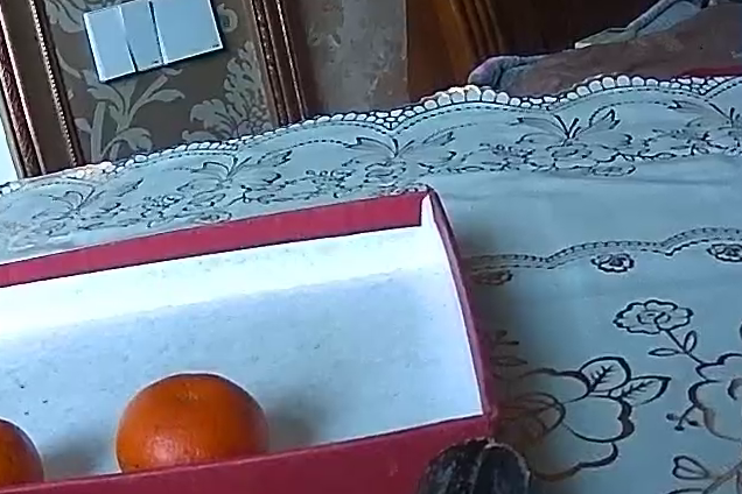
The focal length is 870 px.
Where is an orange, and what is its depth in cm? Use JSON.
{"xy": [184, 420], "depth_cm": 23.8}
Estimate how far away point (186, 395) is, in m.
0.243
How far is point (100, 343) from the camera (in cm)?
37.4
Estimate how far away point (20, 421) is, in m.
0.329
